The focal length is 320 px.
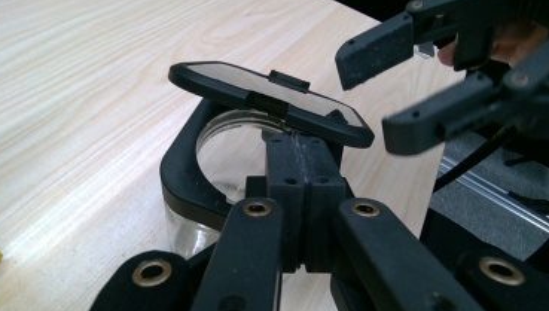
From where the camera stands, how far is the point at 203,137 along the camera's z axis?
15.1 cm

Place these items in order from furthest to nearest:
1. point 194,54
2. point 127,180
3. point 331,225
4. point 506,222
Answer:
point 506,222
point 194,54
point 127,180
point 331,225

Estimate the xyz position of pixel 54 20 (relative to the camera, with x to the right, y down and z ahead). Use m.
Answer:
(-0.212, -0.130, 0.308)

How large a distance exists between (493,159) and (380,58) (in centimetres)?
138.9

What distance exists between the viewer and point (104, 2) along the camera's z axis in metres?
0.346

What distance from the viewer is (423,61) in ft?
1.319

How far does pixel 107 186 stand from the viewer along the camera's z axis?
210 mm

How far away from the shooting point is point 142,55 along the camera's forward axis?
0.302m

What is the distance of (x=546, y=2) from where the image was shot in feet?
0.472

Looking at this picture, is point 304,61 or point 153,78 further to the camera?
point 304,61

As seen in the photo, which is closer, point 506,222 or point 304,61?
point 304,61

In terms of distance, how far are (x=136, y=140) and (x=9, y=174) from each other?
0.079m

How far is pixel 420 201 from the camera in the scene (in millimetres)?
257

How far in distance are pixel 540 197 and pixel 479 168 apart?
0.771ft

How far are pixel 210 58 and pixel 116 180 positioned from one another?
0.523 ft

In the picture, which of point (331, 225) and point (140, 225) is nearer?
point (331, 225)

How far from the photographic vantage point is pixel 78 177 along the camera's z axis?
0.209m

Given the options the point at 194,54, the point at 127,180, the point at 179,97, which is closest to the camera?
the point at 127,180

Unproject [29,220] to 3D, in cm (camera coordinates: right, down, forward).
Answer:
(-14.4, 3.8, 18.6)

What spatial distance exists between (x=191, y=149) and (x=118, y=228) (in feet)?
0.312

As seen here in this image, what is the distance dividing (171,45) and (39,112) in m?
0.136

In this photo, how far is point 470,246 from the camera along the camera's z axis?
33.0cm

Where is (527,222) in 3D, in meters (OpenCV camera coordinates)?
(0.879, 0.233, 1.120)
